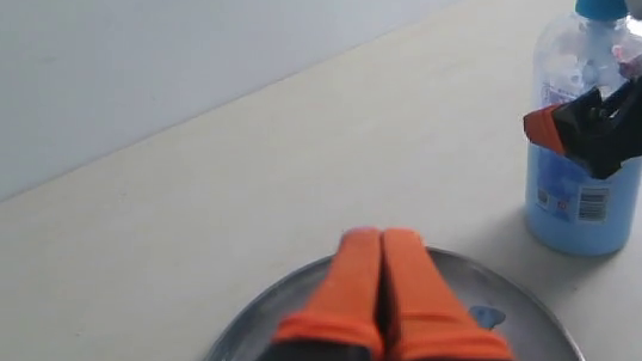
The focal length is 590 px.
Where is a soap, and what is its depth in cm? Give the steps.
Location: (486, 316)
Edges: (469, 308), (500, 323)
Apparent size = √((500 − 469)² + (323 − 308)²) = 34 px
Physical size ≈ 2.4 cm
Depth = focal length × physical size ÷ apparent size = 590 × 2.4 ÷ 34 = 41.6 cm
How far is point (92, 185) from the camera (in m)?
0.611
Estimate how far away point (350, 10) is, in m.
0.781
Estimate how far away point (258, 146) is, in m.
0.638
